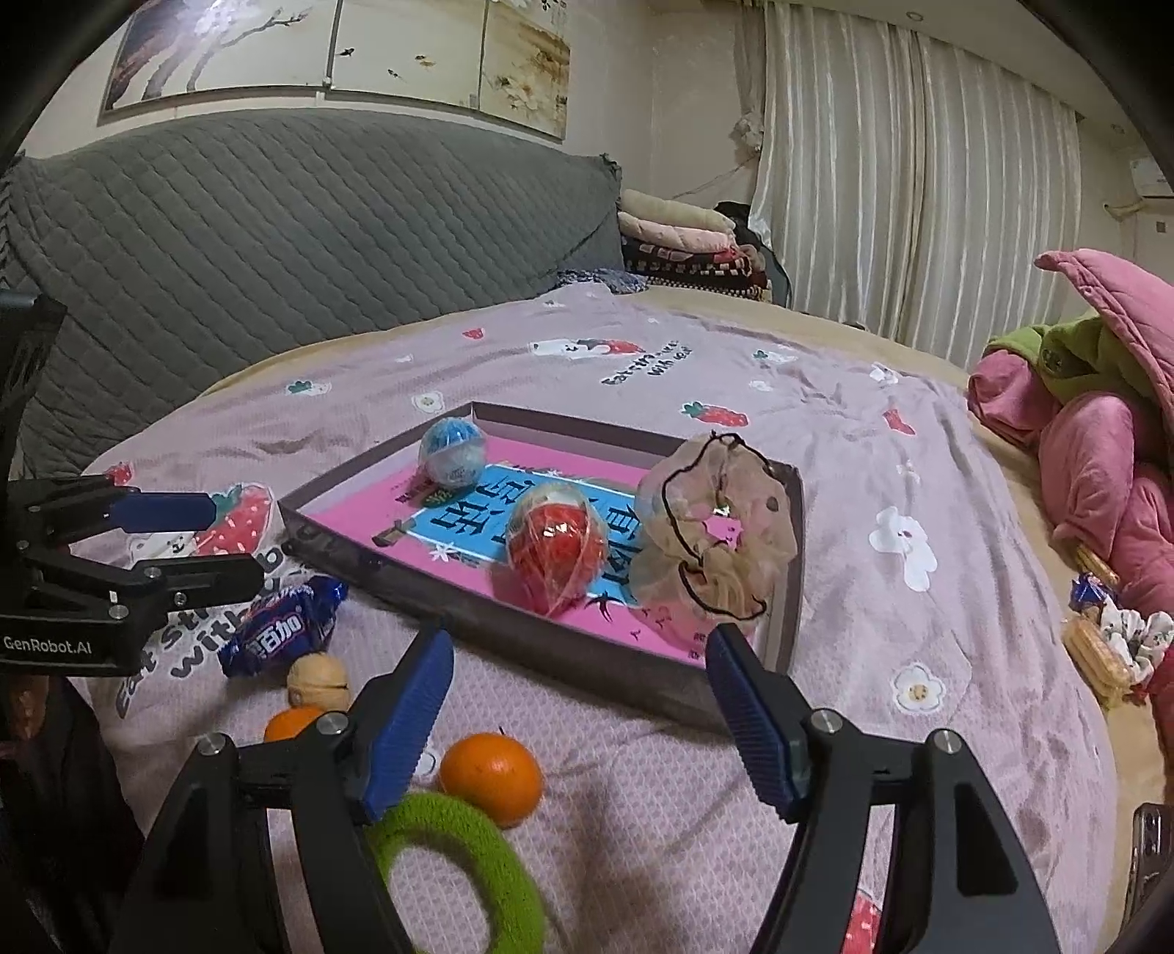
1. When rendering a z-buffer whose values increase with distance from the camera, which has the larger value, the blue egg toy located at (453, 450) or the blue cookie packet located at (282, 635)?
the blue egg toy
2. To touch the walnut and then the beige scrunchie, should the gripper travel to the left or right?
right
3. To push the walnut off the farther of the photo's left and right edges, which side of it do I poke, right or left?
left
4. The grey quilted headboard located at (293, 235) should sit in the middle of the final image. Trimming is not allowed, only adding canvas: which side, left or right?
left
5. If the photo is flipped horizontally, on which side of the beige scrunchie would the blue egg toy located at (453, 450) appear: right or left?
right
